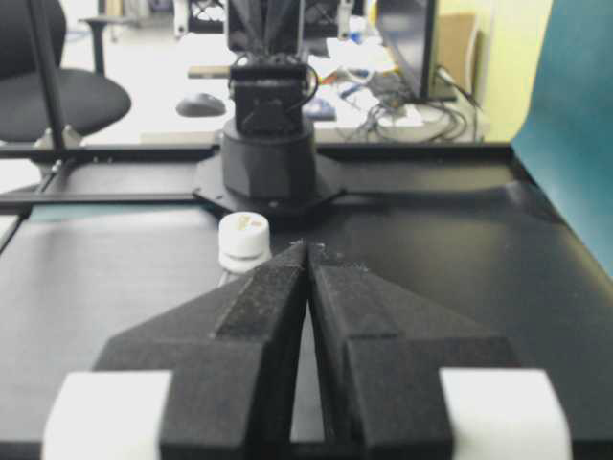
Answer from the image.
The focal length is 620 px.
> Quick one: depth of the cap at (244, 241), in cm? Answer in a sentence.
The cap at (244, 241) lies at roughly 37.6 cm from the camera.
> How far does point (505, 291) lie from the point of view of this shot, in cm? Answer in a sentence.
Point (505, 291) has a depth from the camera of 64.1 cm.
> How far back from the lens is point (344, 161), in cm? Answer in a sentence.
The camera depth at point (344, 161) is 90.6 cm.
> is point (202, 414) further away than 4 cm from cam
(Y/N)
Y
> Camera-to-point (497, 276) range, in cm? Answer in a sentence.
The z-distance from the camera to point (497, 276) is 66.3 cm.
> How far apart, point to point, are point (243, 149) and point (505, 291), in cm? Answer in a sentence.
The straight-line distance between point (243, 149) and point (505, 291) is 32.5 cm.
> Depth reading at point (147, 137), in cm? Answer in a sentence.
Seen from the camera, point (147, 137) lies at a depth of 104.1 cm.
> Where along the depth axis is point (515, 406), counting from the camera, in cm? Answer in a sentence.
The z-distance from the camera to point (515, 406) is 7.7 cm.
